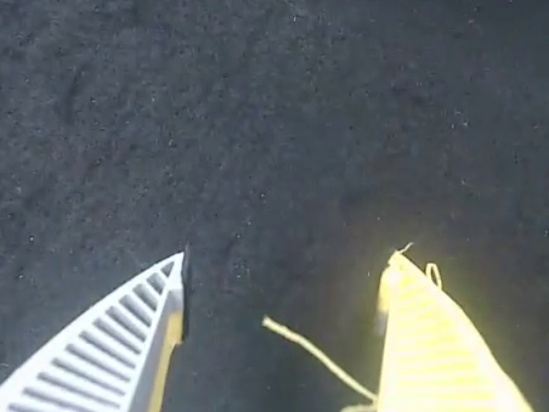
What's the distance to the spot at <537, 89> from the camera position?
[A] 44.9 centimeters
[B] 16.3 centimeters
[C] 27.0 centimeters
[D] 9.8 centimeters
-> [C] 27.0 centimeters
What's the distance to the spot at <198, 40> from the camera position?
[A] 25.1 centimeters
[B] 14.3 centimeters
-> [A] 25.1 centimeters
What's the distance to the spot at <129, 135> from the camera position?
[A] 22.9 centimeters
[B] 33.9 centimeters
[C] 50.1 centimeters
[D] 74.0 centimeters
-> [A] 22.9 centimeters
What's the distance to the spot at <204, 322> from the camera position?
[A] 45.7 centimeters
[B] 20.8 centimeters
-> [B] 20.8 centimeters
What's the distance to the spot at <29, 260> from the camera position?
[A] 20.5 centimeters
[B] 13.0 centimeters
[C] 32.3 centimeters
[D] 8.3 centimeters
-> [A] 20.5 centimeters
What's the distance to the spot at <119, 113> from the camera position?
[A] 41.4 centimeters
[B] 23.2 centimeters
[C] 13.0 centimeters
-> [B] 23.2 centimeters
